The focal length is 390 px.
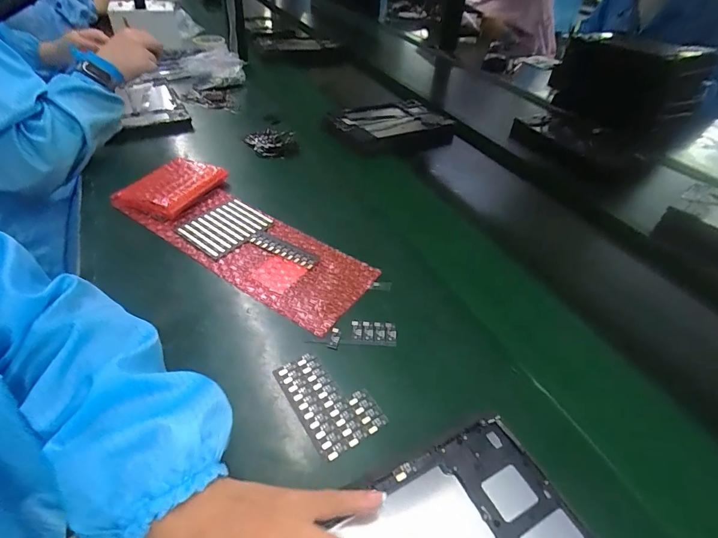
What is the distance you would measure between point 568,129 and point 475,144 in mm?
237

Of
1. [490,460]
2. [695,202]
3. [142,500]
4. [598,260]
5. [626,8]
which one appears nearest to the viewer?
[142,500]

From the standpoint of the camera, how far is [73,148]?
56.2 cm

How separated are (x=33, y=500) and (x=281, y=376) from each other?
196mm

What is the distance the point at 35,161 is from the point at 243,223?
0.30m

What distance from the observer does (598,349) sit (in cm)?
40.5

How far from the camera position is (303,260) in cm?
46.2

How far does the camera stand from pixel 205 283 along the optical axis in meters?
0.43

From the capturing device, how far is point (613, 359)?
398mm

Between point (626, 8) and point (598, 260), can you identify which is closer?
point (598, 260)

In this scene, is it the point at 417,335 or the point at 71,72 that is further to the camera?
the point at 71,72

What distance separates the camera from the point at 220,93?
0.84 m

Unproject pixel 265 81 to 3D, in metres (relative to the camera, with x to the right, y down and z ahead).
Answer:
(-0.264, -0.531, 1.095)

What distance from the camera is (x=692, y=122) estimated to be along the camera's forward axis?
1.03 m

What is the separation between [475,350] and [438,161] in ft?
1.37

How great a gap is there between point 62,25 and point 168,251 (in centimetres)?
111.3

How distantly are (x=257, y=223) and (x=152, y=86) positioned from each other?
0.53 meters

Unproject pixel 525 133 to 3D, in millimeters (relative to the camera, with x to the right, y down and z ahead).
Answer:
(347, -282, 805)

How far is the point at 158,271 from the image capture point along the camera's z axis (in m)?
0.45

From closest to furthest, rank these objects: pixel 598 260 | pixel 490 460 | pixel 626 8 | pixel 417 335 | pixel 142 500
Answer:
pixel 142 500 → pixel 490 460 → pixel 417 335 → pixel 598 260 → pixel 626 8

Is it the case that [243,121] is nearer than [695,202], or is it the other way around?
[695,202]

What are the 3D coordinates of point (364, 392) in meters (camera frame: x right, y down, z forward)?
(0.005, 0.112, 0.348)

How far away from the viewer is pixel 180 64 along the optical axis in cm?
89.2
